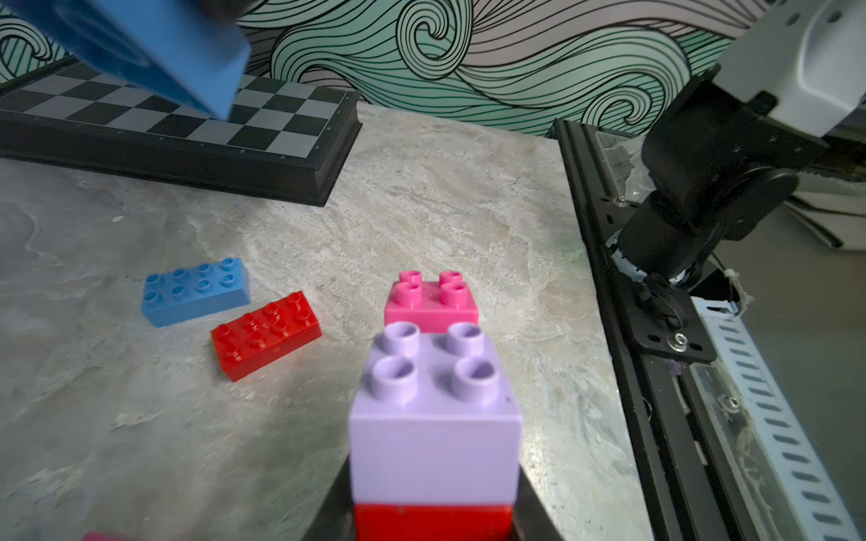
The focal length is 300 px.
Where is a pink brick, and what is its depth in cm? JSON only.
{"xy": [431, 307], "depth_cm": 9.0}
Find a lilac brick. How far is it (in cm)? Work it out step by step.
Position in the image: (436, 422)
Opposite edges: (350, 413), (520, 414)
Apparent size = sqrt((520 - 350)^2 + (414 - 413)^2) = 170 px
Real size ≈ 3.0 cm
Distance from the camera = focal length * real size / apparent size = 300 * 3.0 / 170 = 5.3 cm
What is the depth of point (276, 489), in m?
0.17
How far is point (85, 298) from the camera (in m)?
0.23
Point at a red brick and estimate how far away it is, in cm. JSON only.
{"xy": [434, 519], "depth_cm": 5.8}
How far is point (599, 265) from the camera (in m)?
0.31
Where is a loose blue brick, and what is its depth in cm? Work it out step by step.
Position in the image: (195, 289)
Opposite edges: (189, 268), (200, 317)
Apparent size = sqrt((200 - 189)^2 + (317 - 268)^2) = 50 px
Real size ≈ 3.6 cm
Distance from the camera = focal length * real size / apparent size = 300 * 3.6 / 50 = 21.6 cm
